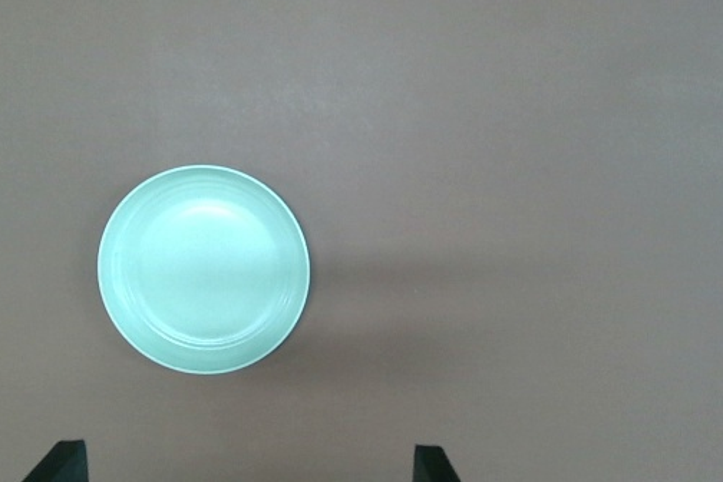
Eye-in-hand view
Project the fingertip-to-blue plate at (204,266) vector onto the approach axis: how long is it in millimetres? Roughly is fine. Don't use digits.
three hundred seventy-nine millimetres

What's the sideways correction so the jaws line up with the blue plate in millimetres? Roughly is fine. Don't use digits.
left seventy millimetres

